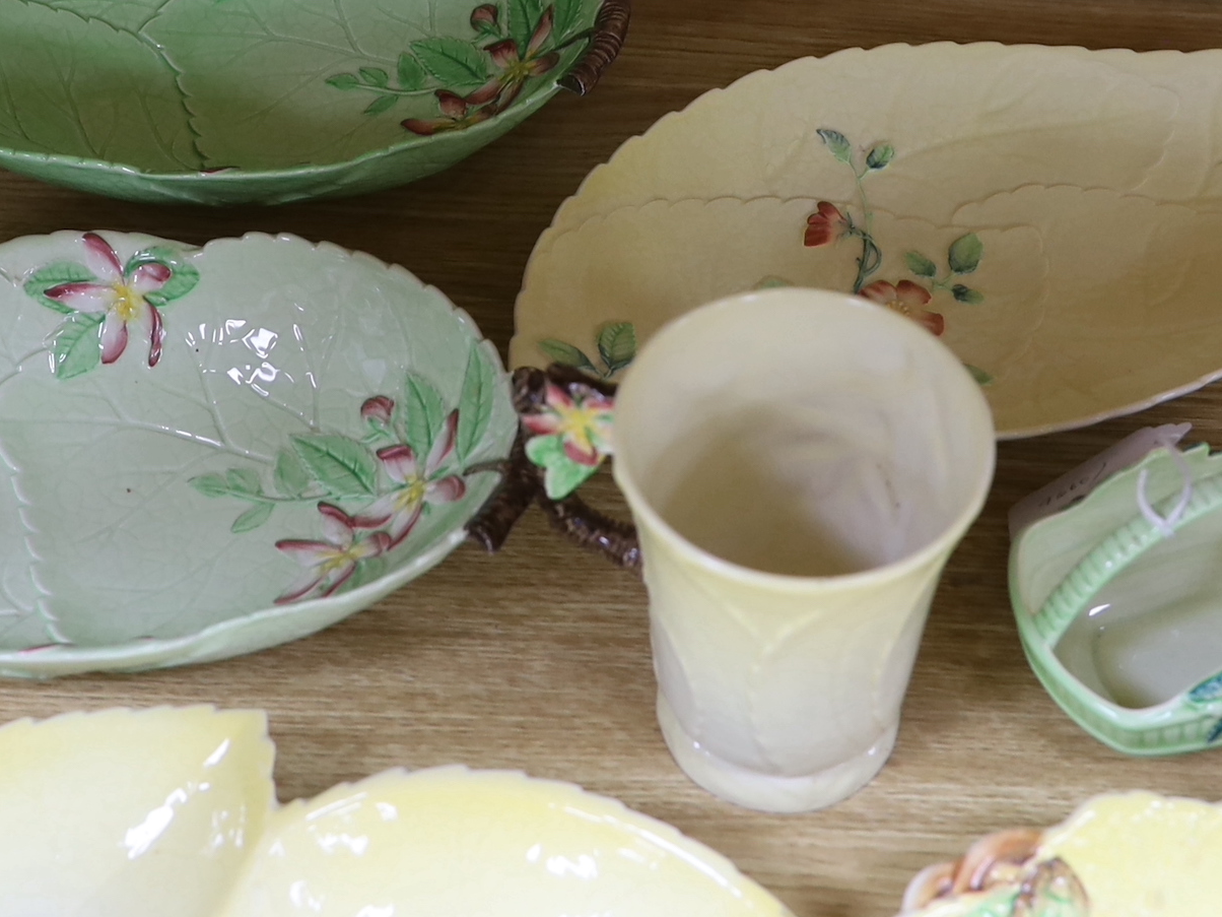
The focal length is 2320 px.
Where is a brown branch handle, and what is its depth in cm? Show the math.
Location: (534, 482)
Opposite edges: (517, 372), (578, 545)
Size in the image = √((578 - 517)² + (545 - 372)²) = 183 px
True size ≈ 4.4 cm
Distance from the camera = focal length × true size / size in the image = 2320 × 4.4 / 183 = 55.8 cm
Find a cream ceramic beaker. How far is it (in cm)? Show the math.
Location: (793, 528)
Opposite edges: (771, 811), (810, 288)
Size in the image = √((810 - 771)² + (811 - 288)²) = 524 px
True size ≈ 12.4 cm
Distance from the camera = focal length × true size / size in the image = 2320 × 12.4 / 524 = 54.9 cm
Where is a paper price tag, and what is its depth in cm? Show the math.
Location: (1091, 474)
Opposite edges: (1006, 526), (1186, 423)
Size in the image = √((1186 - 1006)² + (526 - 423)²) = 207 px
True size ≈ 5.4 cm
Distance from the camera = focal length × true size / size in the image = 2320 × 5.4 / 207 = 60.5 cm
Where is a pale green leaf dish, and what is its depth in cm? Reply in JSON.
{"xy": [76, 454], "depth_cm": 66.0}
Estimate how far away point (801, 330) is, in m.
0.55
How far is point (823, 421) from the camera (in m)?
0.56
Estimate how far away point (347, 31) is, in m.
0.77
